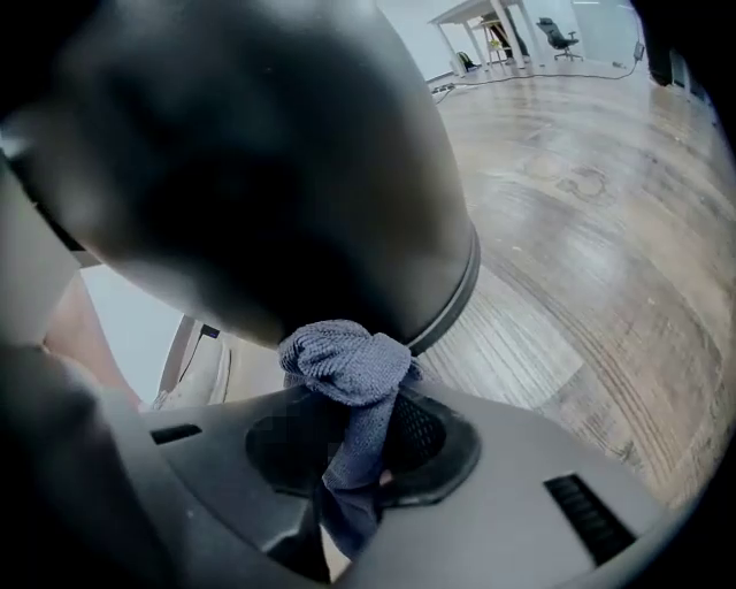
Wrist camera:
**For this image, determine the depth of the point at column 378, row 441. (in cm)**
Maybe 7.8 cm.

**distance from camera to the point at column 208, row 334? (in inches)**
Approximately 14.5 in.

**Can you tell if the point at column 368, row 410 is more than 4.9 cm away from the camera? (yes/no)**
yes

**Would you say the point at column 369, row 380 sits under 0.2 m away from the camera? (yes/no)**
yes

